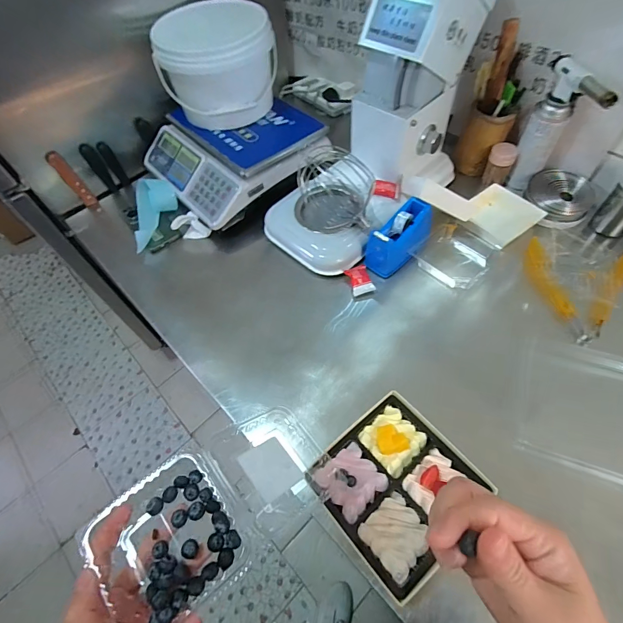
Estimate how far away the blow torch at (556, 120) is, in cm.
66.6
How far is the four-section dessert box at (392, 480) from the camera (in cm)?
47.1
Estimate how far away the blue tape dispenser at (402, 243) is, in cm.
66.3
